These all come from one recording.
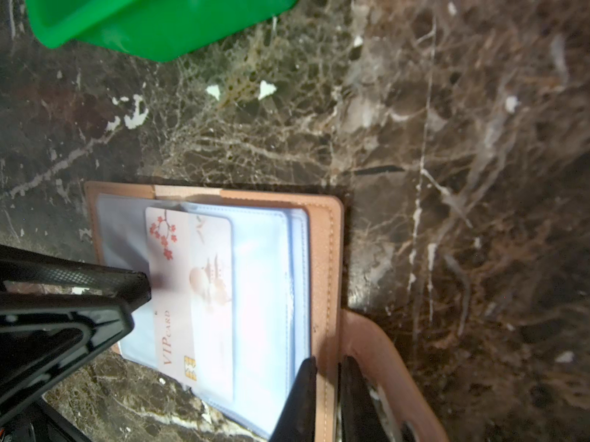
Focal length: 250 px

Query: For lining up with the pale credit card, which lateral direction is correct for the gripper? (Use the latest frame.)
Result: Left.
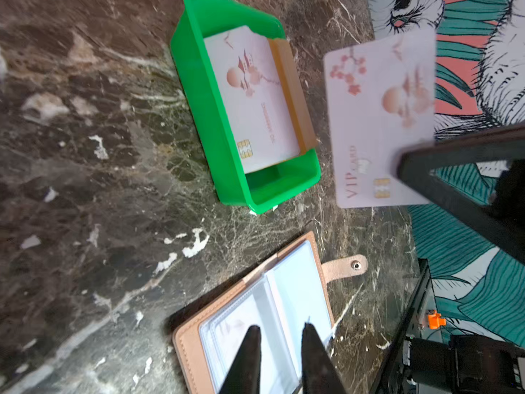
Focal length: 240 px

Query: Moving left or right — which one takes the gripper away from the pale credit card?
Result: Left.
